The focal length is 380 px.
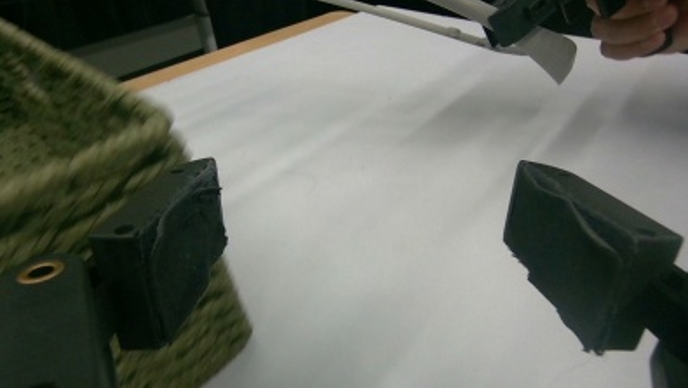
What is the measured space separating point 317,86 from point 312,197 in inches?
7.57

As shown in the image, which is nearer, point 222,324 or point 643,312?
point 643,312

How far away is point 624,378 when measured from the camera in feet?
0.540

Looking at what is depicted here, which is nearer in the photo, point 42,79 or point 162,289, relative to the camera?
point 162,289

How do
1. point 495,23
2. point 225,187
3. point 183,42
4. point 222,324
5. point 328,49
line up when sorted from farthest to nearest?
1. point 183,42
2. point 328,49
3. point 225,187
4. point 495,23
5. point 222,324

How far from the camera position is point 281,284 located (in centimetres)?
20.8

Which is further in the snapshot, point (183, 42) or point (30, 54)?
point (183, 42)

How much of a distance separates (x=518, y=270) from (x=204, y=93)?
354mm

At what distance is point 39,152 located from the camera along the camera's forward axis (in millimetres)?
316

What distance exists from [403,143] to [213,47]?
5.844 ft

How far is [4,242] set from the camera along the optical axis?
0.289ft

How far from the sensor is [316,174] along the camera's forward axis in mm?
287

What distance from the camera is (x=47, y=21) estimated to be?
4.583 ft

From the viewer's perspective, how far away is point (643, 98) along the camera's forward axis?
1.234 ft

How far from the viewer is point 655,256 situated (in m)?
0.064

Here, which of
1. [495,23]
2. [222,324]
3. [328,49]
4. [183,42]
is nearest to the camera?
[222,324]

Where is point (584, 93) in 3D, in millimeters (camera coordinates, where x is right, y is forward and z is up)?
(246, 388, 103)

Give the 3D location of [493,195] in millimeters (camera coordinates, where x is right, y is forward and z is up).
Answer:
(103, 262, -1)

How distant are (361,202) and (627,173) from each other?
0.201m

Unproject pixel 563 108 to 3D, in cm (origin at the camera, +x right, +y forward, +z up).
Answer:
(20.9, 36.2, 8.2)

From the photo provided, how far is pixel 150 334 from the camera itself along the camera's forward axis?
6.9cm

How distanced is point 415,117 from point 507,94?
11.0 centimetres

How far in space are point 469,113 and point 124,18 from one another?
173.8cm
